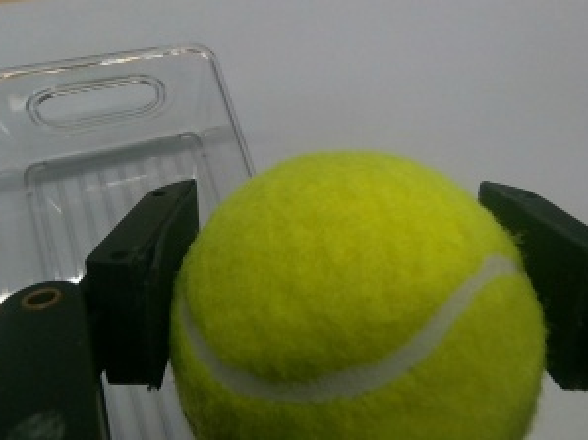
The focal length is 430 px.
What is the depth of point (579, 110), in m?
0.32
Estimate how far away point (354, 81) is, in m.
0.28
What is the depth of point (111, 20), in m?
0.26
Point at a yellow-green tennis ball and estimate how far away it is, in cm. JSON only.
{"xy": [358, 329], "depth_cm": 6.1}
